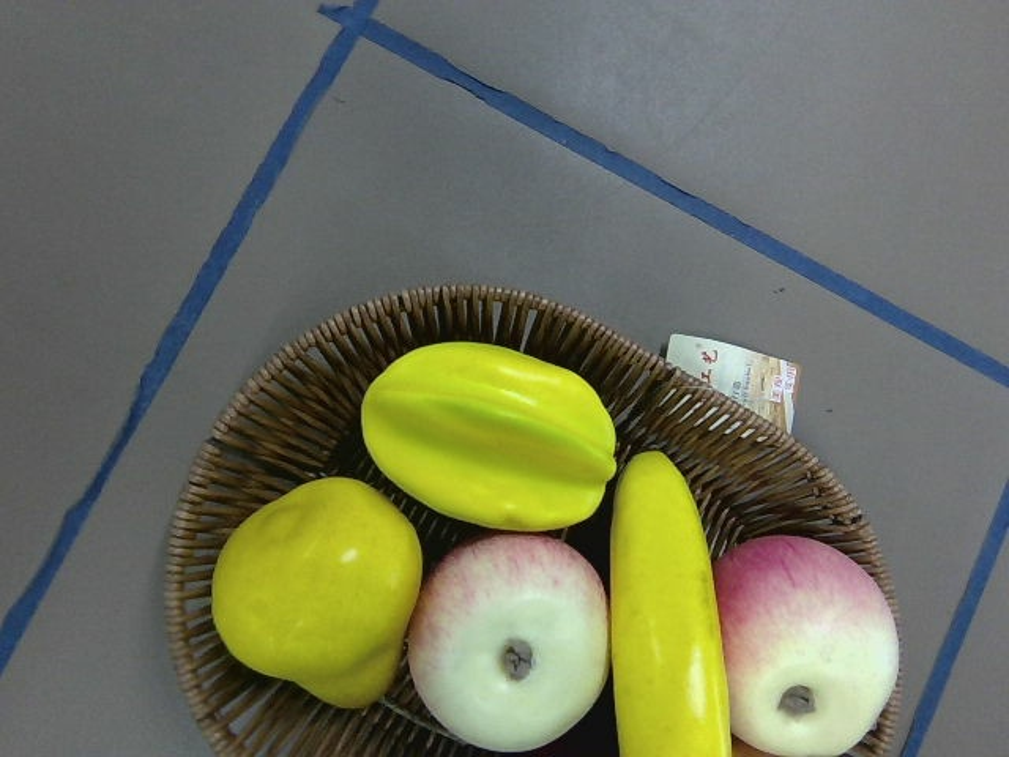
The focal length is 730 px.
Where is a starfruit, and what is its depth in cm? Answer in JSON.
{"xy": [489, 432], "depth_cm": 27.3}
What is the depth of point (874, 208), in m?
0.377
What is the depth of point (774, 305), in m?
0.366
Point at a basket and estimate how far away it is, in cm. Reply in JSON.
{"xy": [289, 429], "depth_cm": 30.7}
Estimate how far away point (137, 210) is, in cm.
32.6
